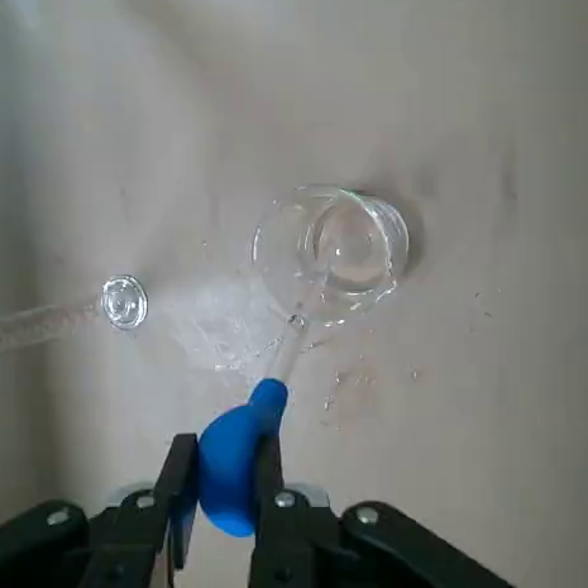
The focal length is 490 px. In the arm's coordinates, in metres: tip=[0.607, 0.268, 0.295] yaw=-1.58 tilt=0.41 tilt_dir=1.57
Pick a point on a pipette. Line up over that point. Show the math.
Pipette: pixel (233, 462)
Going straight down, the gripper lands at: (381, 312)
Error right in the picture: about 0.009 m, ignoring height (the point only appears left of the landing spot because of the viewpoint)
Error up in the picture: about 0.007 m, ignoring height (the point only appears below the landing spot because of the viewpoint)
Picture right, in the arm's axes = (cos(yaw), sin(yaw)) = (cos(-1.58), sin(-1.58)) = (-0.009, -1.000)
Picture up, in the arm's axes = (-sin(yaw), cos(yaw)) = (1.000, -0.009)
Move = error right * picture right + error up * picture up = 0.009 * (-0.009, -1.000) + 0.007 * (1.000, -0.009) = (0.007, -0.009) m
Goal = tip + move = (0.607, 0.268) + (0.007, -0.009) = (0.614, 0.259) m
Length of the move = sqrt(0.007^2 + (-0.009)^2) = 0.011 m
Lined up to begin with (within 0.02 m)? 0.011 < 0.02, so yes
